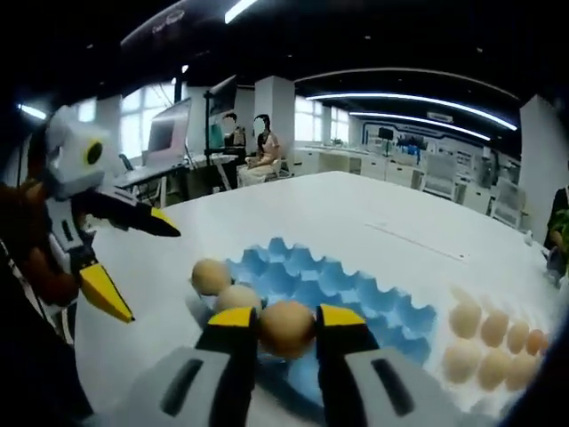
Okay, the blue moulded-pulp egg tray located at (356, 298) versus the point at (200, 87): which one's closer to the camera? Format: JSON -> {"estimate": "blue moulded-pulp egg tray located at (356, 298)"}
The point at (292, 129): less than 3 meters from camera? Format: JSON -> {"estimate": false}
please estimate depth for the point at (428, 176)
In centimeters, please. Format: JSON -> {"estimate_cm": 175.5}
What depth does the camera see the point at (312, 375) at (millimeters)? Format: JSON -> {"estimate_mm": 103}
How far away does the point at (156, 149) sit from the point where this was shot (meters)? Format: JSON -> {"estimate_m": 0.598}
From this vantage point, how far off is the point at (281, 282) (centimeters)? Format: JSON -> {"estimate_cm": 20.2}
